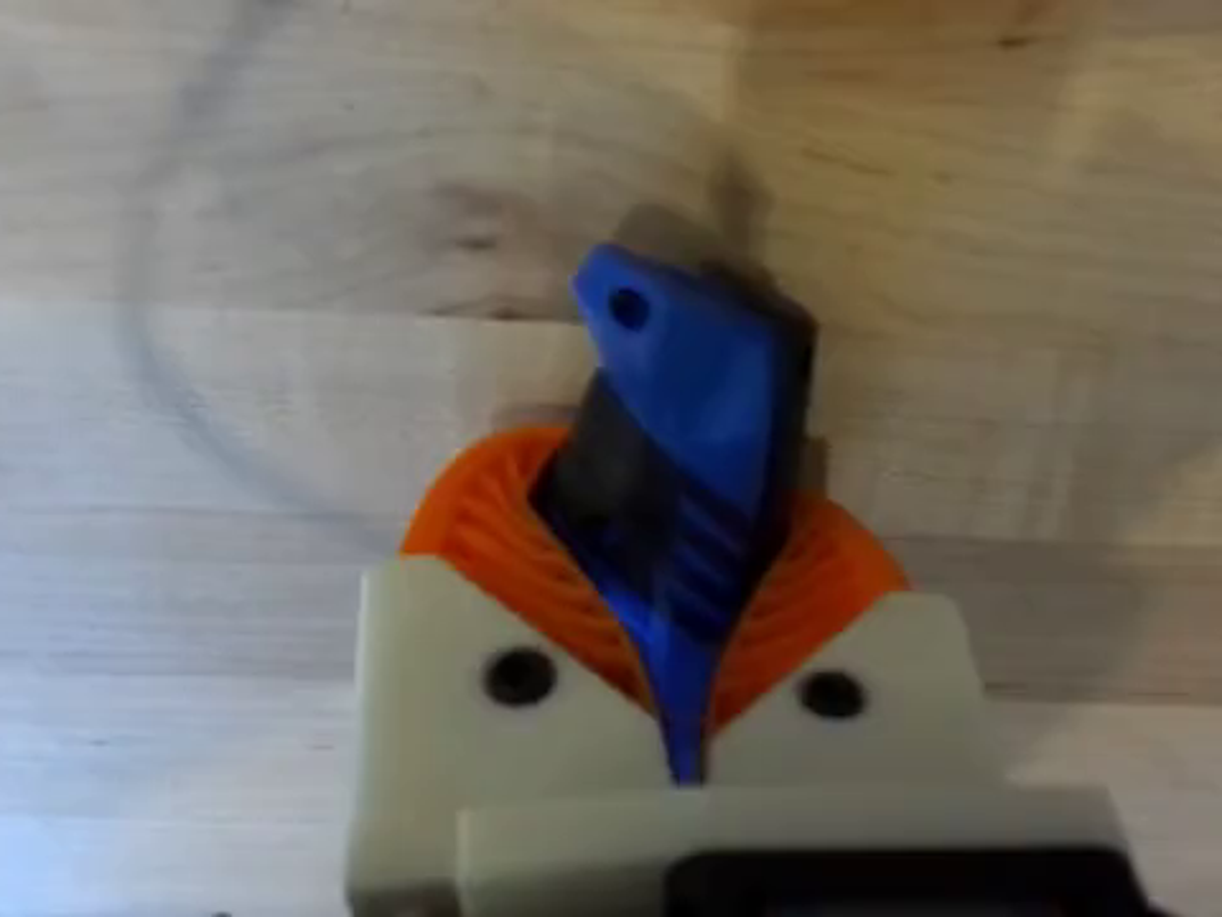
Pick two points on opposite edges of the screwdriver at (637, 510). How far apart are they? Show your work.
Physical size ≈ 4.9 cm
Edge pixels: (536, 492), (786, 539)
Size in the image = √((786 - 536)² + (539 - 492)²) = 254 px
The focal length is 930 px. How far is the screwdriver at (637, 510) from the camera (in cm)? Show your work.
Depth = focal length · physical size / size in the image = 930 · 4.9 / 254 = 17.9 cm
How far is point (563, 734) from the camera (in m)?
0.138
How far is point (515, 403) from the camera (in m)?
0.194
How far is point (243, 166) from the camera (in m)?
0.173
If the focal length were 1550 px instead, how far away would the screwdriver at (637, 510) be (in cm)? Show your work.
Depth = focal length · physical size / size in the image = 1550 · 4.9 / 254 = 29.9 cm
